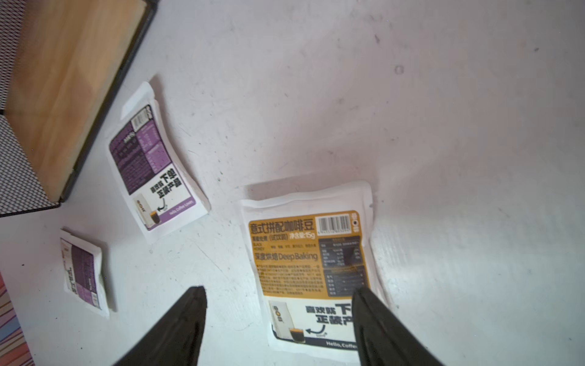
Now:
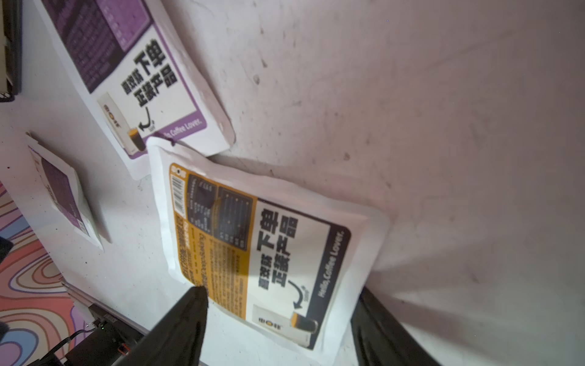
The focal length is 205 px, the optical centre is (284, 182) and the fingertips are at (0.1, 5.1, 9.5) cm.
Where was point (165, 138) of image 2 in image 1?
[172, 213]
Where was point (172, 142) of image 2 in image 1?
[175, 215]
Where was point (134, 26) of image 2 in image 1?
[162, 163]
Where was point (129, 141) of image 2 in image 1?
[149, 218]
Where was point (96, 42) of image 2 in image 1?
[140, 170]
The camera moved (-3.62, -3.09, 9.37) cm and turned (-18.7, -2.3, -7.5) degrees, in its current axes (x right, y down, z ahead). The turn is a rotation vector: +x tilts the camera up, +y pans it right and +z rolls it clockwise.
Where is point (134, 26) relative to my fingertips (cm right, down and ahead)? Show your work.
In image 1: (162, 163)
Lens distortion: small, but non-square pixels can throw off triangulation
Depth by eye: about 9.0 cm
Right of the camera: about -6.6 cm
Down from the camera: about -6.5 cm
Offset = (right, down, depth) - fingertips = (-6.6, -6.5, 9.0) - (0.1, 5.1, 9.5) = (-6.7, -11.6, -0.5) cm
Between the fingers? no
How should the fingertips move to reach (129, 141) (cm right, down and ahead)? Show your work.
In image 1: (149, 218)
Lens distortion: small
With the camera's turn undone = (149, 218) rotated by (18.7, 2.3, 7.5) degrees = (160, 133)
Disparity in x = 160 - 129 = 31 px
Pixels from centre = 160 - 284 = -124 px
Depth = (focal length * move right - pixels from centre * move ahead) / disparity = (205 * (-3.62) - (-124) * 9.37) / 31 = (-742.1 - (-1161.88)) / 31 = 419.78 / 31 = 13.5 cm
Right of the camera = (x - centre x) * depth / focal length = (129 - 284) * 13.5 / 205 = -10.2 cm
Down from the camera = (y - centre y) * depth / focal length = (141 - 182) * 13.5 / 205 = -2.7 cm
Offset = (right, down, depth) - fingertips = (-10.2, -2.7, 13.5) - (0.1, 5.1, 9.5) = (-10.3, -7.8, 4.0) cm
Between the fingers? no
